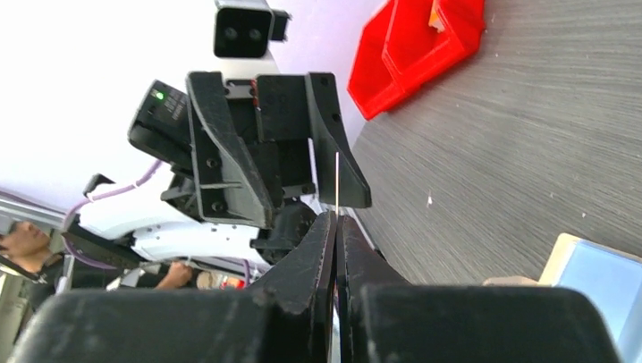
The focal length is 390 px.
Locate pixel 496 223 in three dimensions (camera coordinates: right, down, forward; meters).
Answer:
(0.164, 0.039, 0.350)

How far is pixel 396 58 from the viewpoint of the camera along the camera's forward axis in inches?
21.78

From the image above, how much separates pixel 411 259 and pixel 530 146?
0.19 meters

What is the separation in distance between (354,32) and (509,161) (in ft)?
1.54

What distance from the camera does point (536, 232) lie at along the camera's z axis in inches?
12.05

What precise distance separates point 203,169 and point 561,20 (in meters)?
0.36

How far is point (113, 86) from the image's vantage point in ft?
2.30

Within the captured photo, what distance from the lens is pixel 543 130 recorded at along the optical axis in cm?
33.9

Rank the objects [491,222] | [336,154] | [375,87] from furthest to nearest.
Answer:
[375,87] → [491,222] → [336,154]

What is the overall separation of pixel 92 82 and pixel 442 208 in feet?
2.07

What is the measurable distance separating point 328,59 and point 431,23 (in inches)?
8.73

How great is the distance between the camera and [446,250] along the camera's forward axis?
1.317 ft

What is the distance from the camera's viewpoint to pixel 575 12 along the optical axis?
352 millimetres

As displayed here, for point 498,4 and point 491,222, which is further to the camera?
point 498,4

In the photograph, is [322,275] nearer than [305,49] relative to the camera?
Yes

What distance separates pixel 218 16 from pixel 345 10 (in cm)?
50.1

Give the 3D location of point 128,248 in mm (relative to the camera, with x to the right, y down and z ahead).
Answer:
(-274, 95, 566)

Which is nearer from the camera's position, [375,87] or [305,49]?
[375,87]

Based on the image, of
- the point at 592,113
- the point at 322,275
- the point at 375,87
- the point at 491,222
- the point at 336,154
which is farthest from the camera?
the point at 375,87

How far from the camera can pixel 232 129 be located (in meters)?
0.25

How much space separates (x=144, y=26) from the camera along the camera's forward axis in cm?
67.2

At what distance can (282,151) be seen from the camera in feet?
0.99

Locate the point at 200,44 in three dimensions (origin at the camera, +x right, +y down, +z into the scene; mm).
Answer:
(-213, -244, 697)
